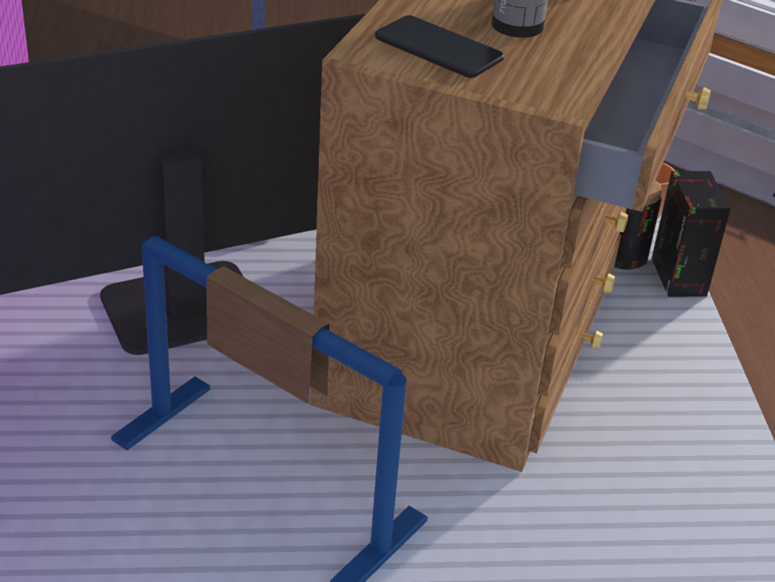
| proximity winner the box at pixel [690, 234] vs the phone at pixel [439, 46] | the phone |
| the point at [75, 516] distance from lens | 1.64 meters |
| the monitor at pixel [160, 162] depth (from camera) | 1.78 meters |
| farther from viewpoint the point at [627, 119] vs the point at [716, 238] | the point at [716, 238] |
| depth reading for the point at [538, 221] | 1.51 meters |
| camera depth of the point at [127, 255] | 1.87 meters |
